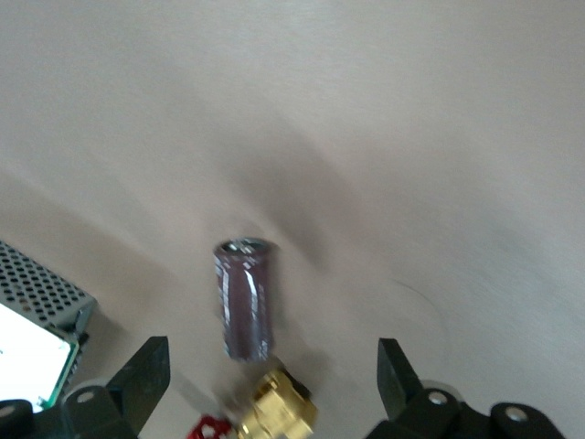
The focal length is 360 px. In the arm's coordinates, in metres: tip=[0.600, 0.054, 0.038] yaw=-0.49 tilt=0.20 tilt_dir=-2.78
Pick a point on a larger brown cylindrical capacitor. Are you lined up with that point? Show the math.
Larger brown cylindrical capacitor: pixel (242, 260)
Going straight down, the gripper lands at: (288, 309)
Offset right in the image ≈ -0.018 m
Offset up in the image ≈ 0.040 m
Image right, in the arm's axes = (cos(yaw), sin(yaw)) = (cos(-0.49), sin(-0.49)) = (0.882, -0.471)
Image up, in the arm's axes = (-sin(yaw), cos(yaw)) = (0.471, 0.882)
Move = offset right × image right + offset up × image up = -0.018 × (0.882, -0.471) + 0.040 × (0.471, 0.882) = (0.003, 0.044) m
Goal = tip + move = (0.600, 0.054) + (0.003, 0.044) = (0.603, 0.098) m
Distance to move = √(0.003² + 0.044²) = 0.044 m
Lined up (within 0.02 m)? 0.044 ≥ 0.02, so no
